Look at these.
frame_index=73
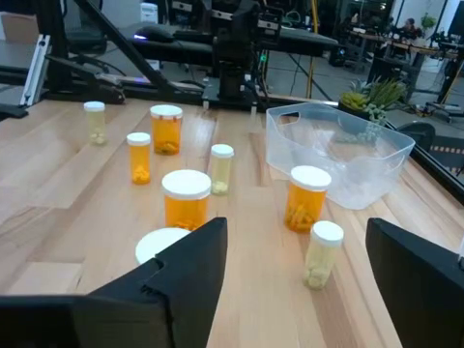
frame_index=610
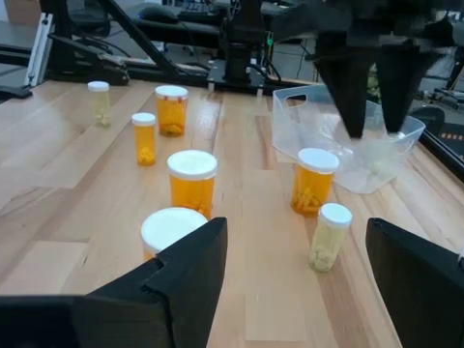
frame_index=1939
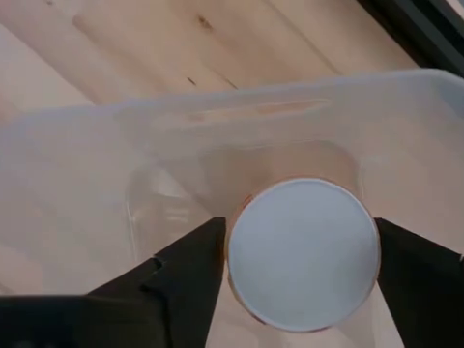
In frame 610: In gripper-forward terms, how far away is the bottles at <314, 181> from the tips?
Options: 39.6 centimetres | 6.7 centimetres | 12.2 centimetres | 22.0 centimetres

22.0 centimetres

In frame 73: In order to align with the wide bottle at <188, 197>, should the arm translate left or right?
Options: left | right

left

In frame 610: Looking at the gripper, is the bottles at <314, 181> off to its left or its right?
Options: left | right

right

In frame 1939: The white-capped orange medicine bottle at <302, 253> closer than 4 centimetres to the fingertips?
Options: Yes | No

Yes

